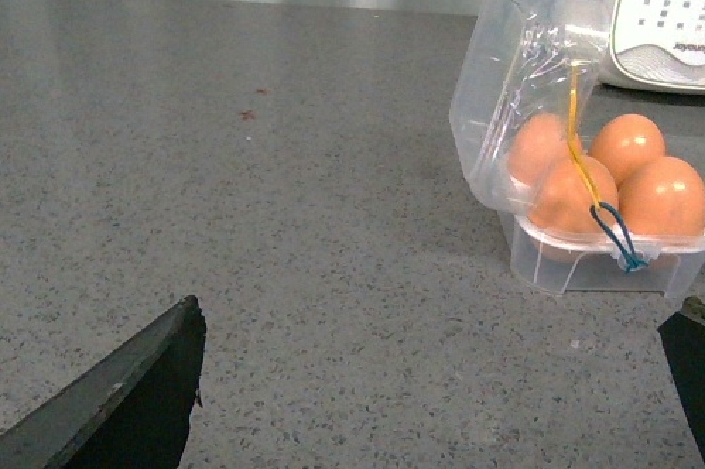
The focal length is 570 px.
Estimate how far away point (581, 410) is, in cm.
21.2
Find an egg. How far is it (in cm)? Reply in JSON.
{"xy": [664, 194], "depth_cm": 25.2}
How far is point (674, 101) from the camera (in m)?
0.510
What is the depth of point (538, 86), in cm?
21.4
